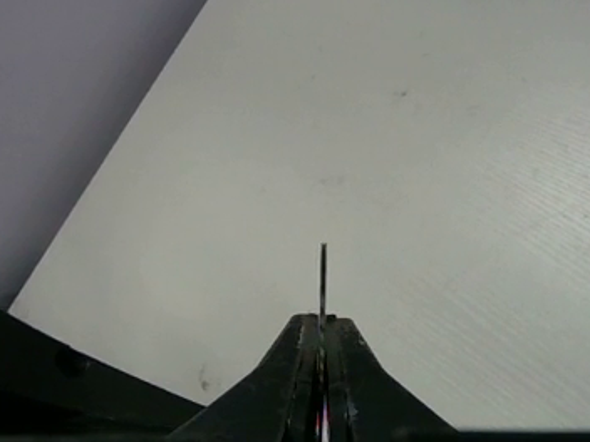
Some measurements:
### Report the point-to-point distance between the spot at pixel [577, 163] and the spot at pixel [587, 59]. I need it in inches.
2.9 inches.

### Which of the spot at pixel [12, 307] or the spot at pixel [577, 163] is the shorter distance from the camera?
The spot at pixel [577, 163].

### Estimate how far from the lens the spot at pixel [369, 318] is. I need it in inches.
17.9 inches.

